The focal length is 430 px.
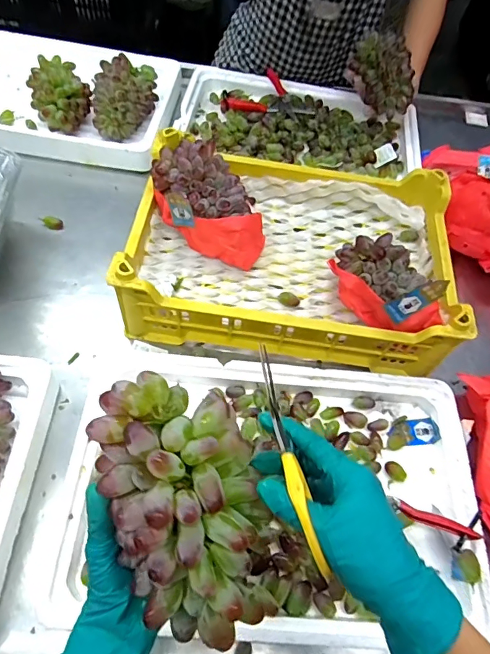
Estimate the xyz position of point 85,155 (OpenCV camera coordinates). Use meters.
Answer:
(-0.300, -0.322, 0.817)

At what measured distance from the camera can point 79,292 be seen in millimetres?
685

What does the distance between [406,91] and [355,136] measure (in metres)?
0.123

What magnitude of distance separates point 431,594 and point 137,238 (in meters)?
0.520

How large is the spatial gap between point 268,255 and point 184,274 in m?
0.137

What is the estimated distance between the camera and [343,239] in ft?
2.371

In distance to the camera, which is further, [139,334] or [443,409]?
[139,334]

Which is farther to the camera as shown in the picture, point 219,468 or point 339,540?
point 219,468

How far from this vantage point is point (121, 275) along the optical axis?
0.527 meters

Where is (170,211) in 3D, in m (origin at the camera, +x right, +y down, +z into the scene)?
(-0.107, -0.165, 0.623)

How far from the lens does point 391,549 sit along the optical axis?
0.256m

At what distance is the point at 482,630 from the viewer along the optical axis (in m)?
0.459

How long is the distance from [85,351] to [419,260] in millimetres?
550

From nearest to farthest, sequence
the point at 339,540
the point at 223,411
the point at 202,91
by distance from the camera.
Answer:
the point at 339,540
the point at 223,411
the point at 202,91

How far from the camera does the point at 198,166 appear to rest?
633mm

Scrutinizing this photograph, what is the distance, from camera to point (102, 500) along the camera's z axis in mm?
281

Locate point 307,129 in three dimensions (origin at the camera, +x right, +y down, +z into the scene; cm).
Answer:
(12.9, -41.0, 90.1)

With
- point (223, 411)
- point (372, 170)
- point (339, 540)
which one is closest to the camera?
point (339, 540)

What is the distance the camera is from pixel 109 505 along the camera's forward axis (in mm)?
283

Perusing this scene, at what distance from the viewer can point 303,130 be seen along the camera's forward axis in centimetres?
89.9

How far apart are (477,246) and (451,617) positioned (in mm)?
668

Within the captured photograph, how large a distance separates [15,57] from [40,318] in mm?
720
